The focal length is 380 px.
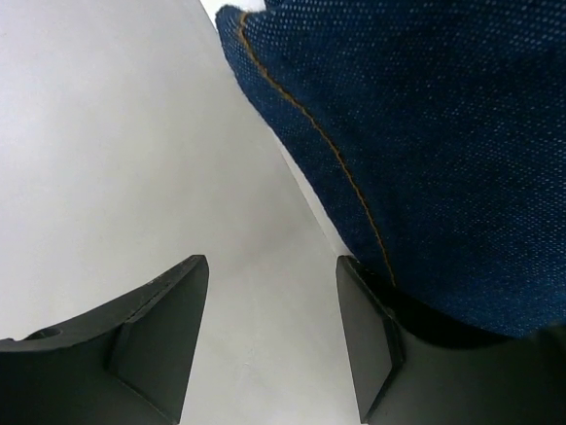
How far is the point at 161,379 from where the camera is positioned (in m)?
0.096

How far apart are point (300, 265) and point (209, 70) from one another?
0.397 feet

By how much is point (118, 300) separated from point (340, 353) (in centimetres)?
20.7

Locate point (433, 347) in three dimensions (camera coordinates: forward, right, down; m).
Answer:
(0.055, 0.022, 0.020)

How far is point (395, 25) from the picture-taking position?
0.218 feet

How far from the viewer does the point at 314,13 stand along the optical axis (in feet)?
0.235

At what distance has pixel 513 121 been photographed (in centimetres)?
6.9

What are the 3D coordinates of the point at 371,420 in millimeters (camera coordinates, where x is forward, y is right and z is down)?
(93, 22, 52)

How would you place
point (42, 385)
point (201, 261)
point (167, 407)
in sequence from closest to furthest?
point (42, 385) < point (167, 407) < point (201, 261)

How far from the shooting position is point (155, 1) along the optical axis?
0.157 metres

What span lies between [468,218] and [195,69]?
13.5 centimetres

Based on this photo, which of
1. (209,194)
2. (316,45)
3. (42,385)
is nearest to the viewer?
(42,385)

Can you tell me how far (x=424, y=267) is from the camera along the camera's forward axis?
11.3cm

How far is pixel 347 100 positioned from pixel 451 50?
24 mm

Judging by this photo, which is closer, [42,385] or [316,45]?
[42,385]

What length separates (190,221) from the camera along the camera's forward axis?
0.183 meters

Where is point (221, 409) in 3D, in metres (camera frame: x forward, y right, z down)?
(0.213, -0.035, 0.113)

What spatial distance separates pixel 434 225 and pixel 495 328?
4.3 centimetres

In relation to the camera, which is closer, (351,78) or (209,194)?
(351,78)

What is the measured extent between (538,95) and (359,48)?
0.105 ft

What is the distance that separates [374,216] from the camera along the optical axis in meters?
0.111

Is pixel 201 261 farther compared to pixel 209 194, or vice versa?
pixel 209 194

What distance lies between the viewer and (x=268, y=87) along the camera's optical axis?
9.0 cm
